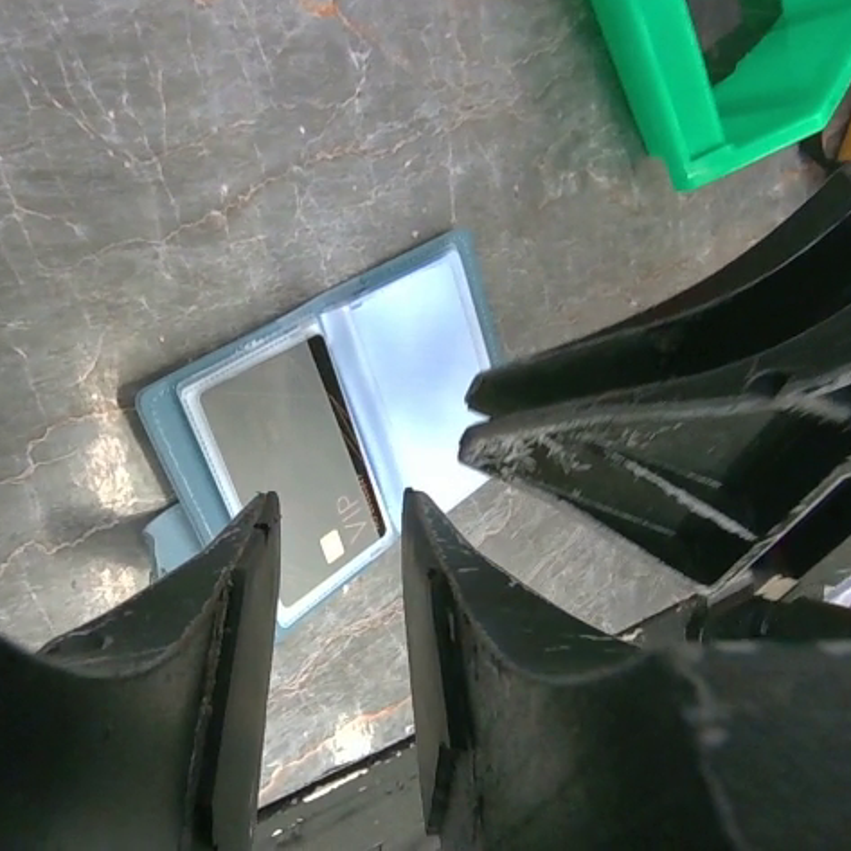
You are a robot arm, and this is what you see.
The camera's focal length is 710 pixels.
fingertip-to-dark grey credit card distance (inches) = 4
